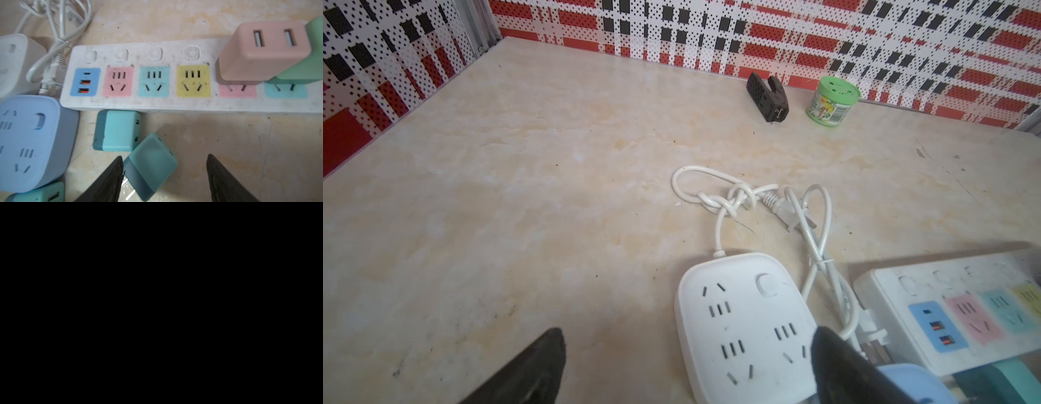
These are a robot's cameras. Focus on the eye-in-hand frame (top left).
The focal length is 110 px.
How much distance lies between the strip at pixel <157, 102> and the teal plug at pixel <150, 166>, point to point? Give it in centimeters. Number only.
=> 5.8
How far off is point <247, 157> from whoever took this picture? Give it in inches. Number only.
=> 4.8
